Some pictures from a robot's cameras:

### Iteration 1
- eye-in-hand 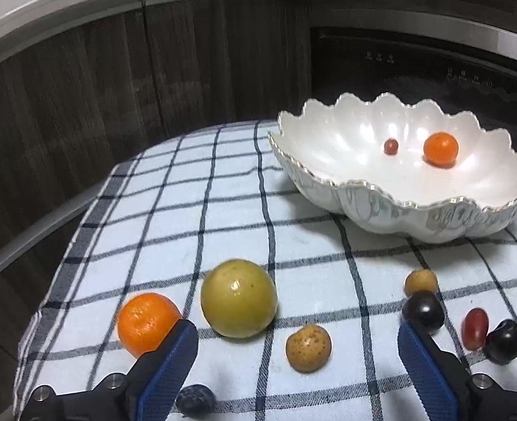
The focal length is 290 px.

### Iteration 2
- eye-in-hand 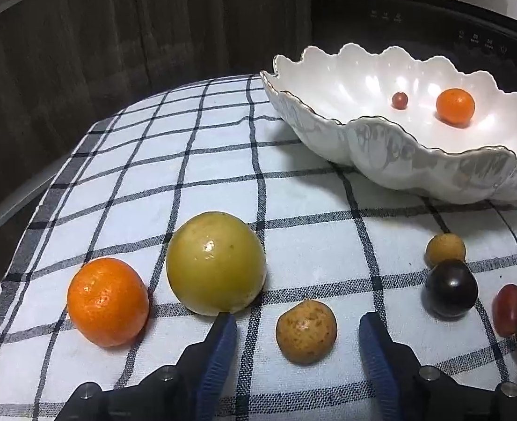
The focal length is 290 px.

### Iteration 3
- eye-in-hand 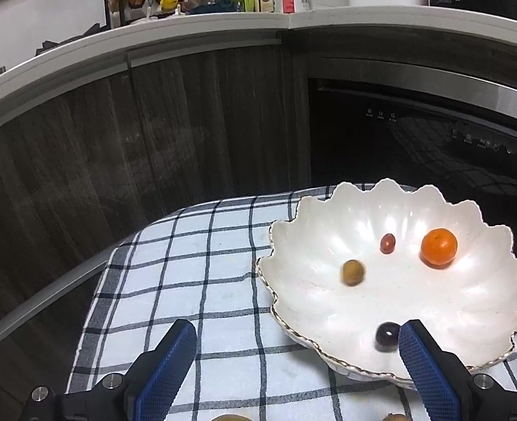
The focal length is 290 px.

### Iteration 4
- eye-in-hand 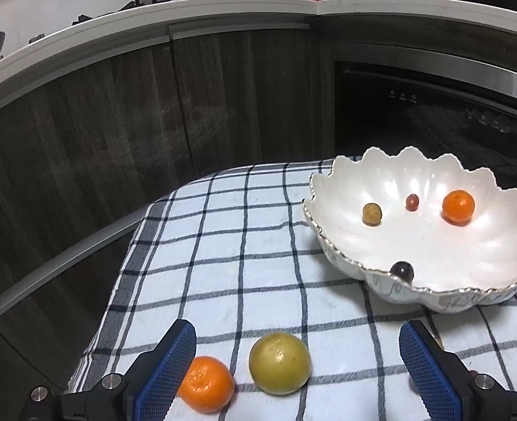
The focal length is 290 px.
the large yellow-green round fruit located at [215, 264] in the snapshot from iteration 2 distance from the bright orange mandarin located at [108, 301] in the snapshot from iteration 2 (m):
0.054
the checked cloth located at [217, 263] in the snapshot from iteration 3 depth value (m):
0.370
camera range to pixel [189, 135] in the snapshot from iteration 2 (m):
0.287
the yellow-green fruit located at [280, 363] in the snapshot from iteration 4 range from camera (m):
0.177
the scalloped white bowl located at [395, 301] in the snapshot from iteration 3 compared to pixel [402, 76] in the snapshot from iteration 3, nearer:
scalloped white bowl located at [395, 301] in the snapshot from iteration 3
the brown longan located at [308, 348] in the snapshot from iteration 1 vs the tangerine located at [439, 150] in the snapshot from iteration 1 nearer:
brown longan
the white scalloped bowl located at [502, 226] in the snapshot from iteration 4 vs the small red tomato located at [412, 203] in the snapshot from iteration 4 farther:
small red tomato
